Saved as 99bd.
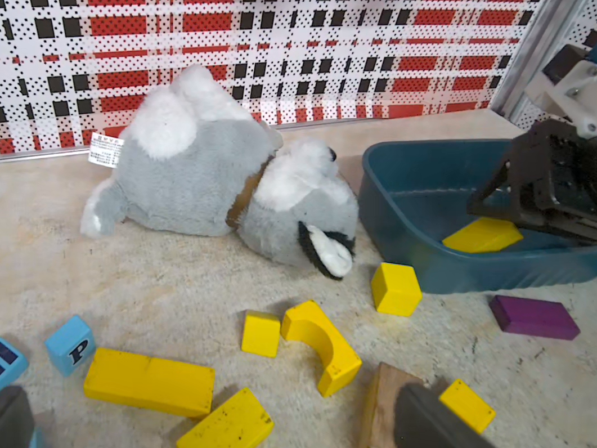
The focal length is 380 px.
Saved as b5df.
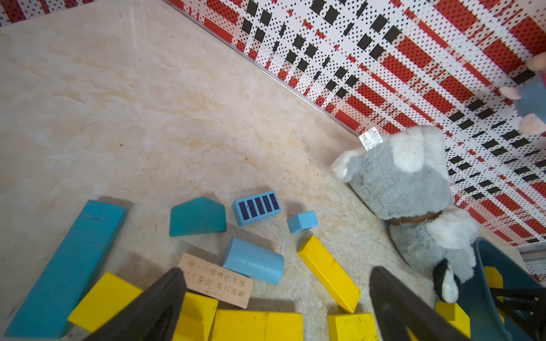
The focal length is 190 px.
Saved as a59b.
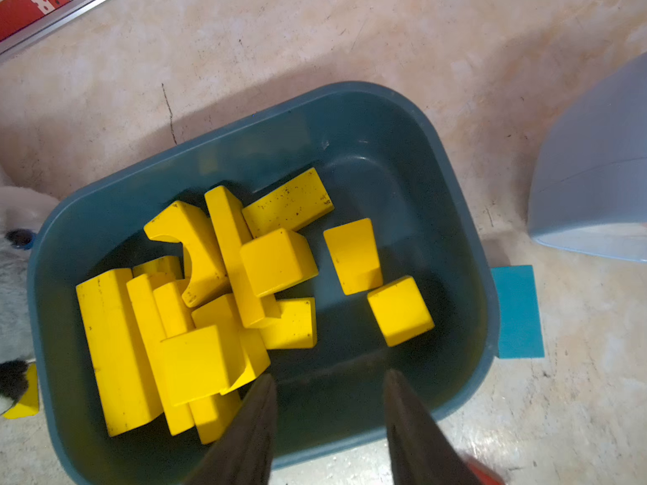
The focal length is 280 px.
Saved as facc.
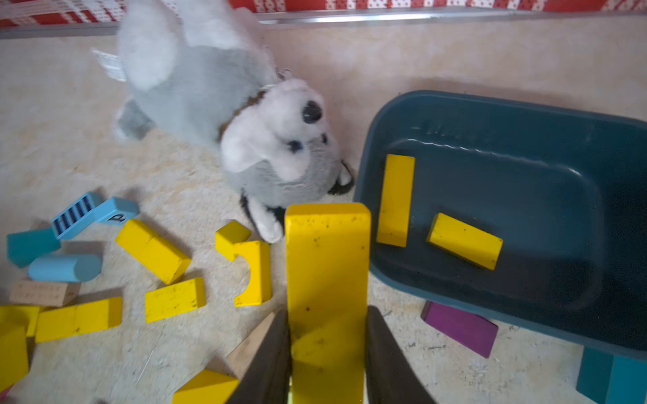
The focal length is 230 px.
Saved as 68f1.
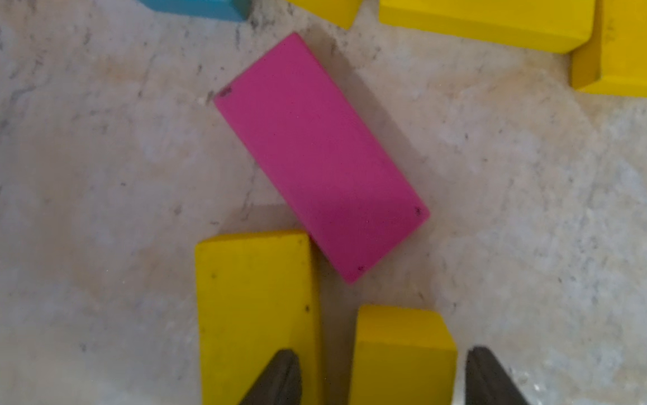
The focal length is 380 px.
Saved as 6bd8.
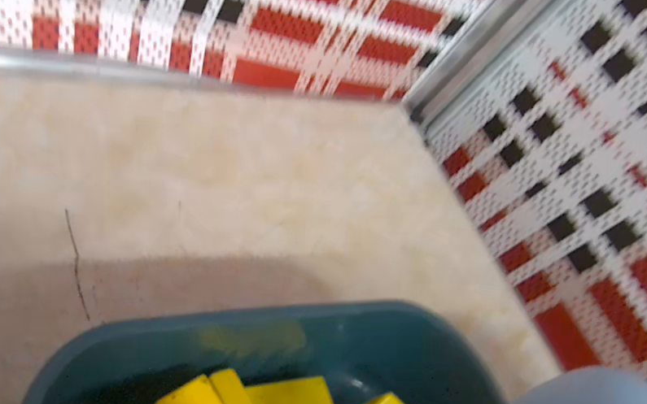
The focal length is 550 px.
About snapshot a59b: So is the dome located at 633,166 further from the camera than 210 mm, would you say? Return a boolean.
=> false
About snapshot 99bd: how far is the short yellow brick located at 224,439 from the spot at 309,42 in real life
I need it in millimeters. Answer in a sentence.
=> distance from the spot at 309,42 to the short yellow brick located at 224,439 is roughly 502 mm
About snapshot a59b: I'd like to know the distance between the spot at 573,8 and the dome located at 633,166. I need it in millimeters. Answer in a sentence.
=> The 3D distance between the spot at 573,8 and the dome located at 633,166 comes to 169 mm.
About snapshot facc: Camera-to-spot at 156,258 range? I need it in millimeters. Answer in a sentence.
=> The distance from the camera to the spot at 156,258 is 258 mm.
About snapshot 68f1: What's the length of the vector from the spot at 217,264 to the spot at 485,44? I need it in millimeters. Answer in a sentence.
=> The 3D distance between the spot at 217,264 and the spot at 485,44 comes to 98 mm.
